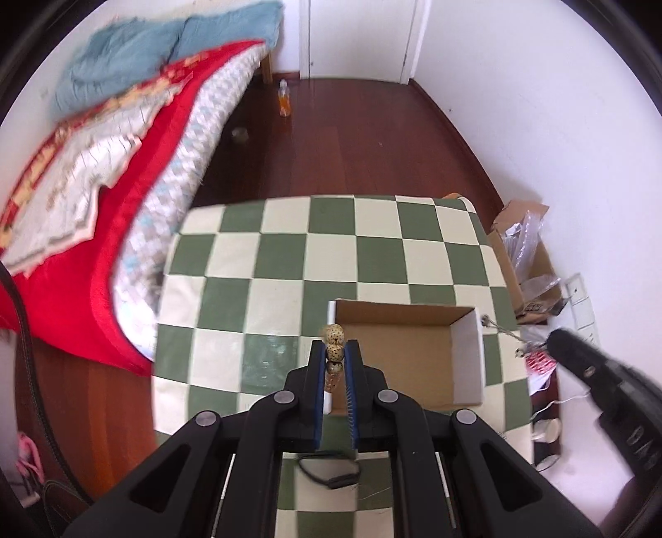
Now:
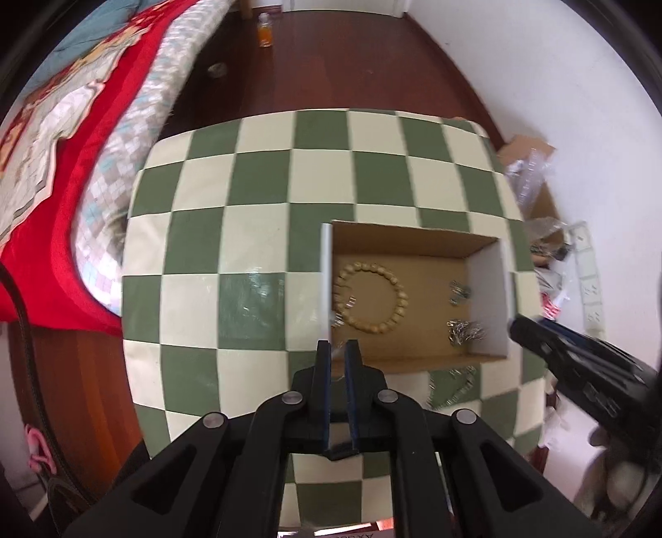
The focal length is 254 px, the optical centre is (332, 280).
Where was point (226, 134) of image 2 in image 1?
[252, 214]
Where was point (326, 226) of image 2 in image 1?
[331, 303]
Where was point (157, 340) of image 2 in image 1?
[186, 381]
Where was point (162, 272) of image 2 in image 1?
[196, 326]
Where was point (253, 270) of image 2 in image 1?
[273, 332]
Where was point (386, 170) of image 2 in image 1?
[384, 252]
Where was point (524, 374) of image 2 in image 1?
[508, 422]
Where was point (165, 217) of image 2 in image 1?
[199, 280]
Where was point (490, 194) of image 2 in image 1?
[476, 266]
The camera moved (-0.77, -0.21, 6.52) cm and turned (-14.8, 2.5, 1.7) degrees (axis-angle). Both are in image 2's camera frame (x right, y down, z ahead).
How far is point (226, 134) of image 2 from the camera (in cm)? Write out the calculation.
Match in image 1: (252, 214)
Lens distortion: too large to triangulate
Depth by eye ~ 28.2 cm
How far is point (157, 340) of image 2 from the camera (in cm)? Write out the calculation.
Match in image 1: (186, 381)
Lens distortion: too large to triangulate
Depth by eye ~ 23.0 cm
